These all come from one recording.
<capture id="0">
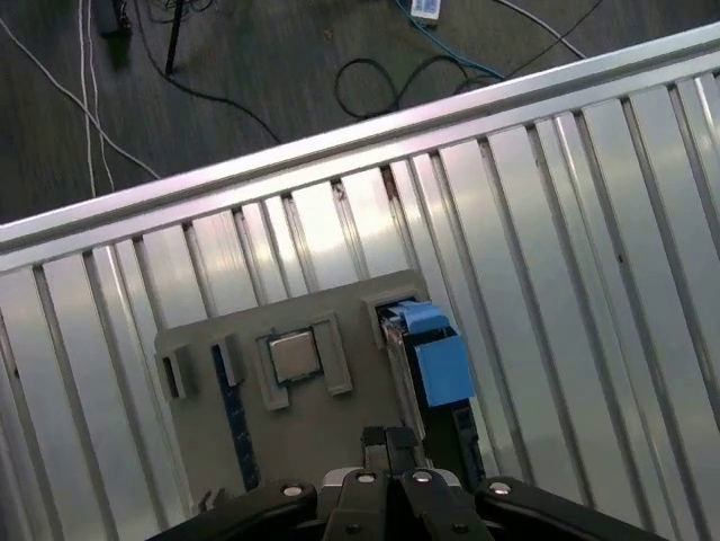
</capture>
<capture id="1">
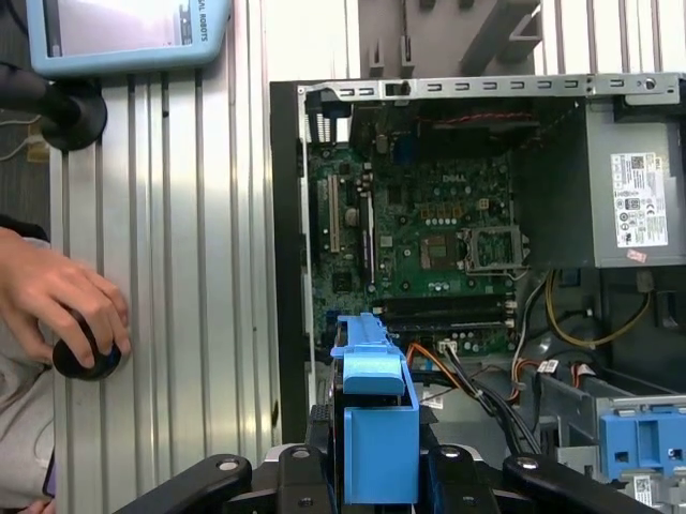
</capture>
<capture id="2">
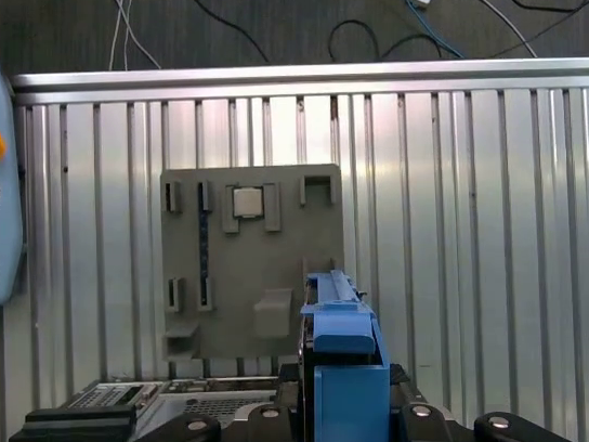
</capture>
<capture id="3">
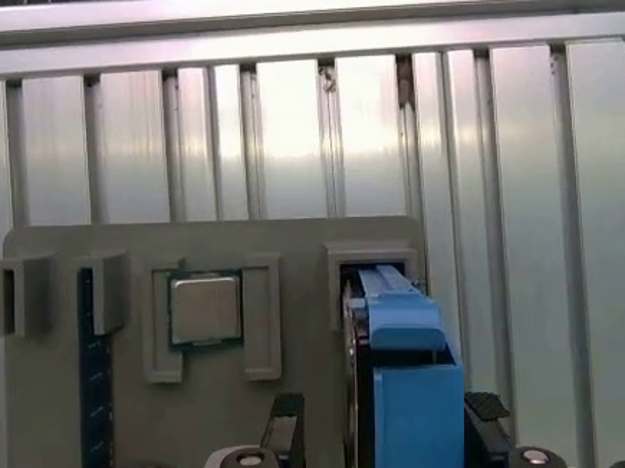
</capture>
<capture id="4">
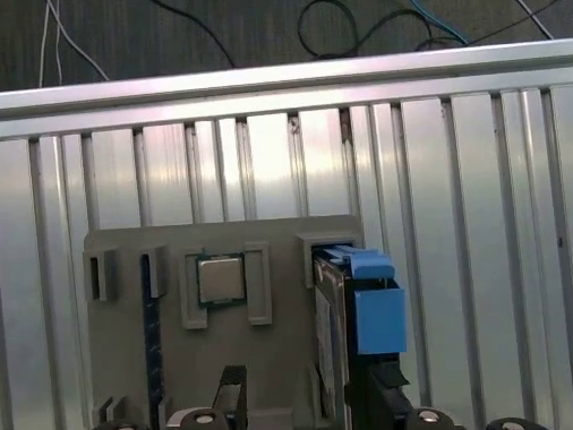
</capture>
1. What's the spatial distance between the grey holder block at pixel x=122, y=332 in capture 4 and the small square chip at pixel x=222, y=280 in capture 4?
roughly 8.5cm
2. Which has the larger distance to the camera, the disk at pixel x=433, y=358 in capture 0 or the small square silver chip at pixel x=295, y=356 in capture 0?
the small square silver chip
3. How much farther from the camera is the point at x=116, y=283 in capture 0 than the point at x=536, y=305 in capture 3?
5.5cm
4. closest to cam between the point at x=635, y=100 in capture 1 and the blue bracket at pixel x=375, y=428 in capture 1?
the blue bracket at pixel x=375, y=428 in capture 1
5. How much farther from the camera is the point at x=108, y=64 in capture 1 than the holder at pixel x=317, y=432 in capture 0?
13.8cm
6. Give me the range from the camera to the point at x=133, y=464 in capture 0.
roughly 34.0cm
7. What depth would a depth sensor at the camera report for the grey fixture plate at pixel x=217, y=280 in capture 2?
roughly 49.5cm
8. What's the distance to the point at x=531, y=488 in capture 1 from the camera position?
roughly 10.2cm
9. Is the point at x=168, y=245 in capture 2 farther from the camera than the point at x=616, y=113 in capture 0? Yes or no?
yes
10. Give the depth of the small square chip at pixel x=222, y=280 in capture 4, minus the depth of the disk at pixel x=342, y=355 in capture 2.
19.8cm
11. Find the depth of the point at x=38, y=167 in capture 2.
roughly 51.2cm
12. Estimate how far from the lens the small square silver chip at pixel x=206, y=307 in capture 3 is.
roughly 27.6cm
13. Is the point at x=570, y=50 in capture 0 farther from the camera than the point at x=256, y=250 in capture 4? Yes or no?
yes
